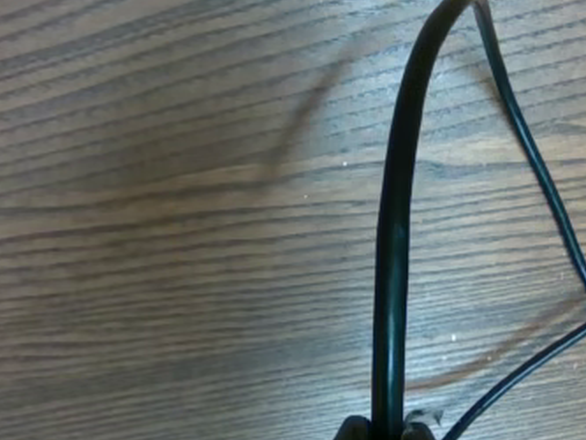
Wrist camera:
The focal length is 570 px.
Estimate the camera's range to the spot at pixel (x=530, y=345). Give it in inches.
Looks like 9.2 inches.
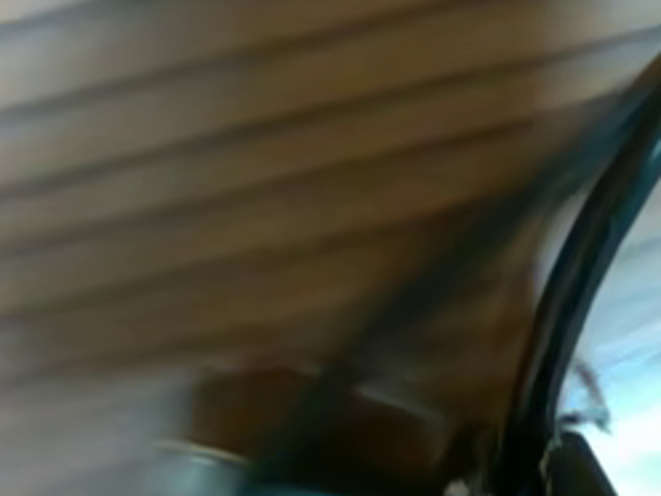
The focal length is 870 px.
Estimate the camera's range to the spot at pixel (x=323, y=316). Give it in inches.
Looks like 3.9 inches.
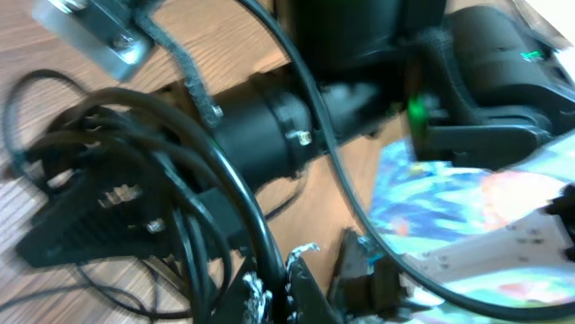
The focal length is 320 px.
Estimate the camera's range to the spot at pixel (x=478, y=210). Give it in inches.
Looks like 38.8 inches.
